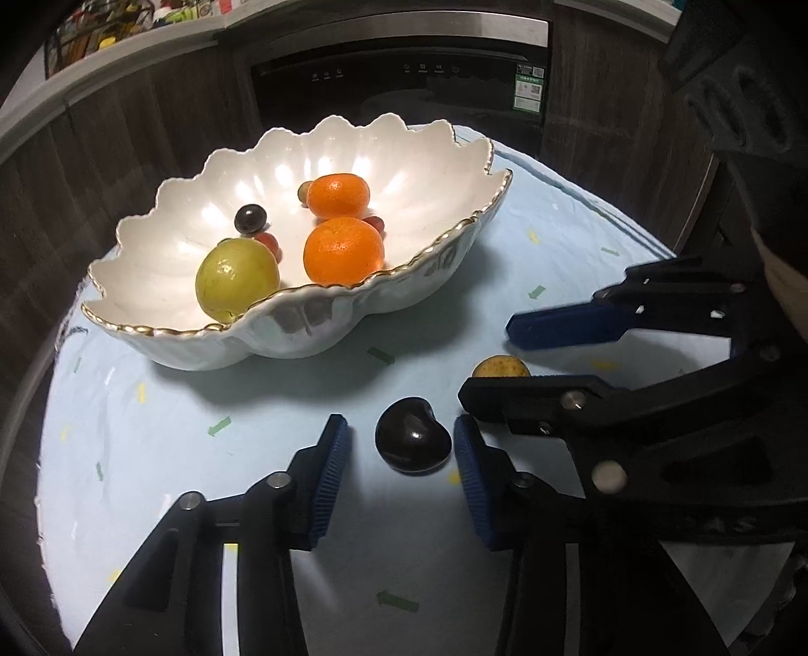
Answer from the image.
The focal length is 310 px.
Input: So how far away from us is the yellow fruit at pixel (x=501, y=367) in this picture?
Output: It's 12.0 cm away.
Input: Estimate the dark plum at pixel (x=413, y=443)'s real width, not how big it looks in the image.
Output: Something like 2.5 cm.
Input: how far apart the dark plum at pixel (x=413, y=443) and the yellow fruit at pixel (x=501, y=367)
Output: Roughly 4.7 cm.
